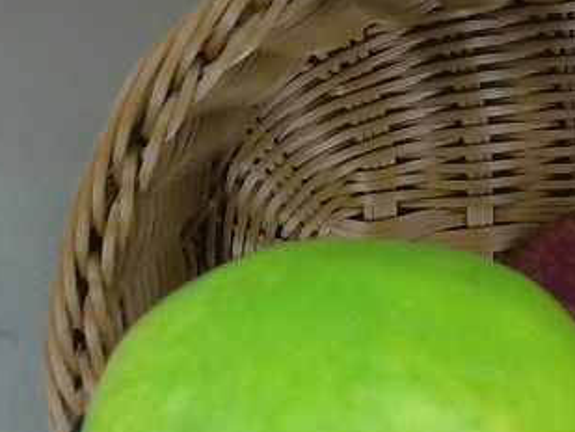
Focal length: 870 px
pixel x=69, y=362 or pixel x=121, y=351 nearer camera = Pixel x=121, y=351
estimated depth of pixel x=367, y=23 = 0.255 m
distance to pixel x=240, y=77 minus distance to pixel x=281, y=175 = -0.046 m
